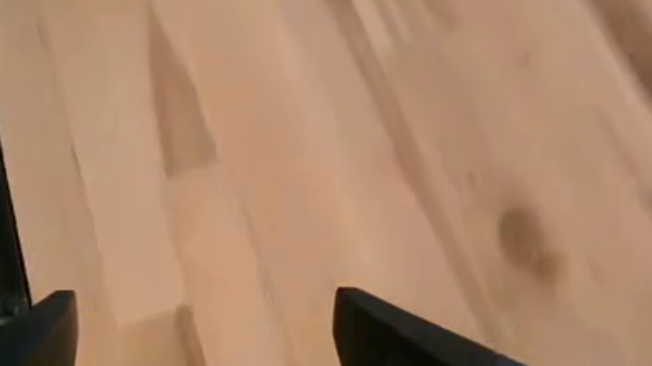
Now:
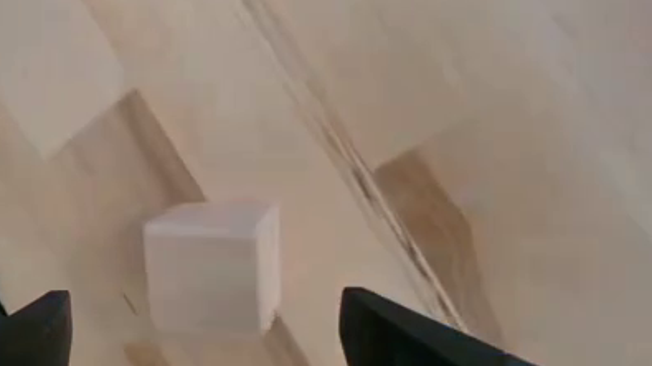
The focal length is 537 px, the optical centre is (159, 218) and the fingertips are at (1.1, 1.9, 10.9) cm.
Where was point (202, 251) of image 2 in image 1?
out of view
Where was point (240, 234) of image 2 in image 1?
out of view
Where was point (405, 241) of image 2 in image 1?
out of view
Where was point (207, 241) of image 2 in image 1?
out of view
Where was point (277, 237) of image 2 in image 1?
out of view
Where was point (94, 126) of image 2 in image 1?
[157, 317]
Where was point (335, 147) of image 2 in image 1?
out of view
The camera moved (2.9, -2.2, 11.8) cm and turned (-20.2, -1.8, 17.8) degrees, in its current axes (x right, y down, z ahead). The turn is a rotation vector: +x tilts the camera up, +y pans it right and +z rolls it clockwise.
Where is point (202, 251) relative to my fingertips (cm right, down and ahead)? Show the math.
Match in image 1: out of view, so can't triangulate
Depth by eye: about 13.8 cm
Right of the camera = (x - centre x) * depth / focal length = (202 - 159) * 13.8 / 537 = 1.1 cm
Down from the camera = (y - centre y) * depth / focal length = (251 - 218) * 13.8 / 537 = 0.8 cm
From the fingertips = (right, down, depth) - fingertips = (1.1, 0.8, 13.8) - (1.1, 1.9, 10.9) = (0.0, -1.1, 2.9) cm
Is that point where the fingertips would close? no
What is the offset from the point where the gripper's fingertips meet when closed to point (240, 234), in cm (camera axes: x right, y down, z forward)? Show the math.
Match in image 1: out of view, so can't triangulate
Depth by eye: about 13.3 cm
Right of the camera = (x - centre x) * depth / focal length = (240 - 159) * 13.3 / 537 = 2.0 cm
Down from the camera = (y - centre y) * depth / focal length = (234 - 218) * 13.3 / 537 = 0.4 cm
From the fingertips = (right, down, depth) - fingertips = (2.0, 0.4, 13.3) - (1.1, 1.9, 10.9) = (0.9, -1.5, 2.4) cm
Is that point where the fingertips would close? no
